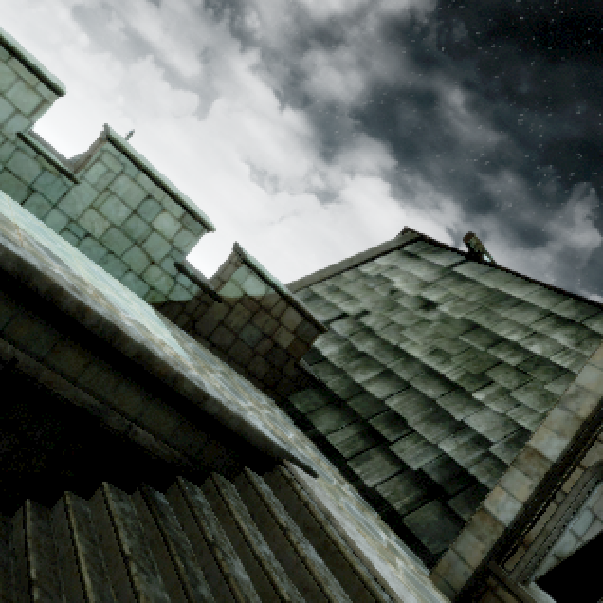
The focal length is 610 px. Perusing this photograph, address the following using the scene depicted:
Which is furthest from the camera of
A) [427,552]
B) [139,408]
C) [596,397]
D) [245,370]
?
[245,370]

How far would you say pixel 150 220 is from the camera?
30.7ft

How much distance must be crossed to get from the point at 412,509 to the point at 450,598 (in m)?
1.78

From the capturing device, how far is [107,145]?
8595 mm

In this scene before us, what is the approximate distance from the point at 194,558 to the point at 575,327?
30.1 ft

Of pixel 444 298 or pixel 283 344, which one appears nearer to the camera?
pixel 283 344

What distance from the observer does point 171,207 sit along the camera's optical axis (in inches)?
372

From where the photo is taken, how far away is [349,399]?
37.9 feet

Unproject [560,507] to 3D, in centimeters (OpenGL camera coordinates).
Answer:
(276, -215, -739)

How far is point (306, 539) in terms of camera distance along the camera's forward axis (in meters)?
6.38

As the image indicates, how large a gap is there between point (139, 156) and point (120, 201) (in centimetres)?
78

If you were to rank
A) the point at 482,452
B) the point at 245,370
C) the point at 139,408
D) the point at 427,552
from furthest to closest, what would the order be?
the point at 245,370
the point at 482,452
the point at 427,552
the point at 139,408

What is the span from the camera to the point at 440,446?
10206 mm

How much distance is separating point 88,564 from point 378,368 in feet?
25.2

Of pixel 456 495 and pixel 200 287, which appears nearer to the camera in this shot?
pixel 456 495

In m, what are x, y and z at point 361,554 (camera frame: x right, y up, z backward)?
(0.48, -2.19, -5.91)

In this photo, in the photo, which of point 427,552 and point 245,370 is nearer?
point 427,552

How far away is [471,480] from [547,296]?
5438mm

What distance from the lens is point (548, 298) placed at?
43.8ft

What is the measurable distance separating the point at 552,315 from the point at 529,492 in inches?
238

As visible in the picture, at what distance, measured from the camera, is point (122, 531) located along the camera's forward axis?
565 cm

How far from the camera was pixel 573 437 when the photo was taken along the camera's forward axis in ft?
25.0

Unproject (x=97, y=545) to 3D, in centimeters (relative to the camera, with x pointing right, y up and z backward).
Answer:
(-186, -214, -566)
